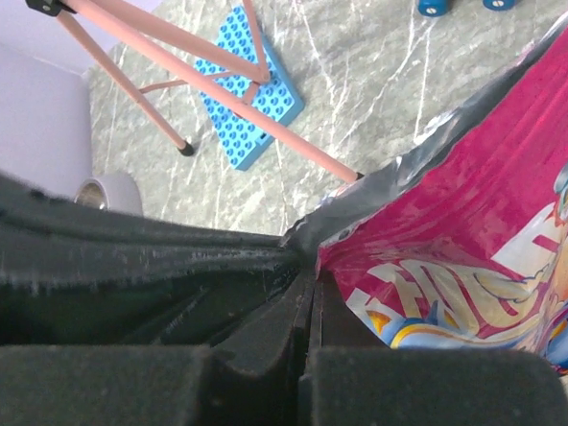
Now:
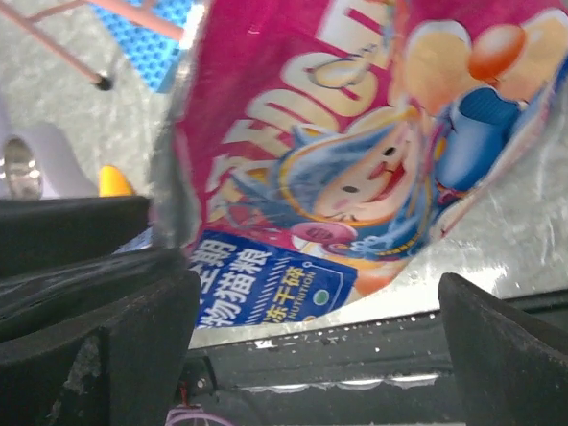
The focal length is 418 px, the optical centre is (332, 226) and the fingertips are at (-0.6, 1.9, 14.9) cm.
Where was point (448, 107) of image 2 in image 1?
out of view
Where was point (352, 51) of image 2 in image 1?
[528, 274]
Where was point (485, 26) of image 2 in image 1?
out of view
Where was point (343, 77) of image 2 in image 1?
[509, 290]
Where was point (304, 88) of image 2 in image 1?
[464, 281]
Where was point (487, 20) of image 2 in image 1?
out of view
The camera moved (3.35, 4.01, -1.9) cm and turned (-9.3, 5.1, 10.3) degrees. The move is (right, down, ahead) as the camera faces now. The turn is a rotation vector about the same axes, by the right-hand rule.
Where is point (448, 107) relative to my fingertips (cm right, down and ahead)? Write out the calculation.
Match in image 1: out of view, so can't triangulate
Depth ≈ 20.3 cm
Right of the camera = (x − centre x) × depth ÷ focal length = (448 − 332) × 20.3 ÷ 418 = 5.6 cm
Down from the camera = (y − centre y) × depth ÷ focal length = (107 − 226) × 20.3 ÷ 418 = -5.8 cm
Offset = (right, down, depth) − fingertips = (5.6, -5.8, 20.3) − (-0.6, 1.9, 14.9) = (6.2, -7.7, 5.4) cm
Between the fingers? no
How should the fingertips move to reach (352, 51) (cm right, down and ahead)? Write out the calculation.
Match in image 1: (528, 274)
Lens distortion: small
Corrected for the turn = (528, 274) rotated by (9.3, -5.1, -10.3) degrees = (484, 174)
Parallax in x = 484 − 352 = 132 px
Pixels from centre = 484 − 332 = 152 px
Depth = (focal length × move right − pixels from centre × move ahead) ÷ parallax = (418 × 3.35 − 152 × (-1.9)) ÷ 132 = (1400.3 − (-288.8)) ÷ 132 = 1689.1 ÷ 132 = 12.8 cm
Right of the camera = (x − centre x) × depth ÷ focal length = (352 − 332) × 12.8 ÷ 418 = 0.6 cm
Down from the camera = (y − centre y) × depth ÷ focal length = (51 − 226) × 12.8 ÷ 418 = -5.4 cm
Offset = (right, down, depth) − fingertips = (0.6, -5.4, 12.8) − (-0.6, 1.9, 14.9) = (1.2, -7.3, -2.1) cm
Between the fingers? no
